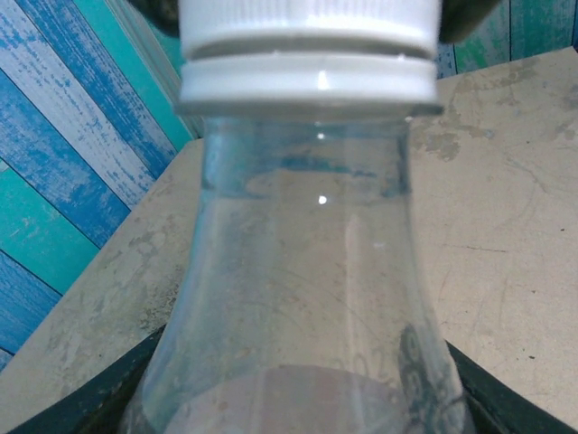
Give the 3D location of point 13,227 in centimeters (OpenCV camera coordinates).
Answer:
(-39.3, 1.4, 49.4)

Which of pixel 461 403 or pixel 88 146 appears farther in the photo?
pixel 88 146

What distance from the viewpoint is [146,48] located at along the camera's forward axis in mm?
718

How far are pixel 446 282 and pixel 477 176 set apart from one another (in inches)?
5.54

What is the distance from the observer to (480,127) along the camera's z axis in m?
0.432

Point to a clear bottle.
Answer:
(307,299)

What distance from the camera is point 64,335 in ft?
1.472

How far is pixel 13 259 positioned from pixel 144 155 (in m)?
0.303

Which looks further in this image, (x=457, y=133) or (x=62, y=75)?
(x=62, y=75)

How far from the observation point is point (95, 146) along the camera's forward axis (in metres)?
0.618

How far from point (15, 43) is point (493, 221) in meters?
0.685

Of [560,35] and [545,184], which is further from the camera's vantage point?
[560,35]

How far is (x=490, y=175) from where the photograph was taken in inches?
14.45

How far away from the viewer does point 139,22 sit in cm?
68.7

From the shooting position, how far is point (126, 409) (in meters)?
0.061

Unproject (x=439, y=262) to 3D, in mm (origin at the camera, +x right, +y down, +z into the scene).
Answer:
(133, 40, 315)

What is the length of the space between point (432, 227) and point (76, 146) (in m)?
0.569

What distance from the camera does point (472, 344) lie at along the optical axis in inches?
10.00
